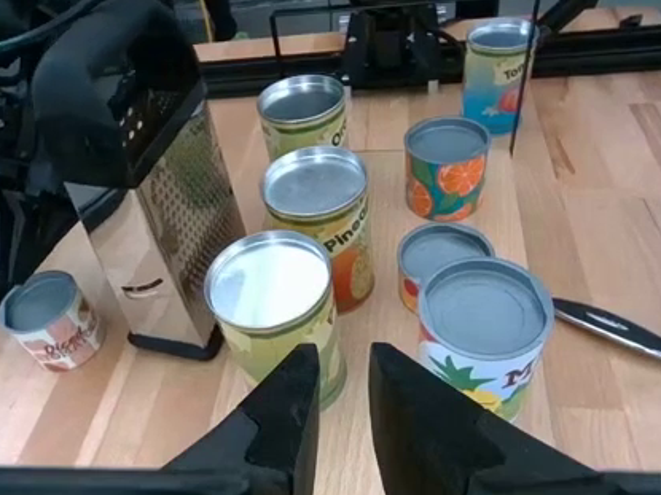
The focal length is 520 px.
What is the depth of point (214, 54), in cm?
77.4
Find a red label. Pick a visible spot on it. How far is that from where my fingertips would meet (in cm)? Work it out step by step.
Where the fingertips would meet: at (340, 362), depth ≈ 11.0 cm
Red label: at (42, 319), depth ≈ 40.5 cm
Forward = object depth − fingertip depth = 40.5 − 11.0 = 29.5 cm
Right of the fingertips ≈ -20.8 cm
Down from the fingertips ≈ 1.8 cm
Distance = √(forward² + right² + down²) = √(29.5² + (-20.8)² + 1.8²) = 36.1 cm
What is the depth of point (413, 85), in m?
0.639
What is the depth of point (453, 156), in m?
0.388
